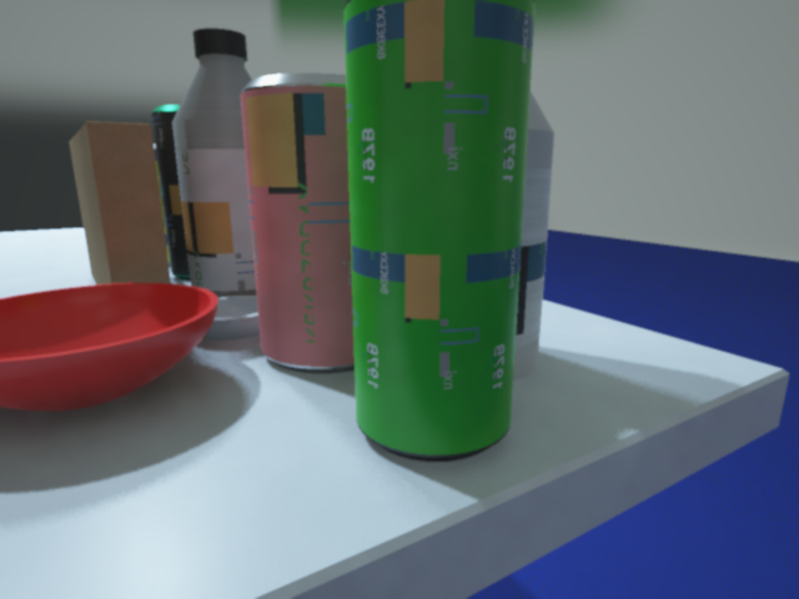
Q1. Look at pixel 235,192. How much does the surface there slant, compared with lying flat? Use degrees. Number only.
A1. 90

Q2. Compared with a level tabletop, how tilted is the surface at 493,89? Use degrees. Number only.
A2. 90

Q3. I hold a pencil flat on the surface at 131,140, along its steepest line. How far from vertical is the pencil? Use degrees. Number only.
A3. 0

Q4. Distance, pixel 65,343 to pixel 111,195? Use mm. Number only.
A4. 79

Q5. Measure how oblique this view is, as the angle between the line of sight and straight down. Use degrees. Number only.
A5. 75

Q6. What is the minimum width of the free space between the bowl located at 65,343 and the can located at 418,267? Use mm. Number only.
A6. 65

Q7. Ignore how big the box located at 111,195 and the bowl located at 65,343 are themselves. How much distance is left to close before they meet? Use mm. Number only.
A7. 17

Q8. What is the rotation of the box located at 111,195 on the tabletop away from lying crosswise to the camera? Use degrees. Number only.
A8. 55

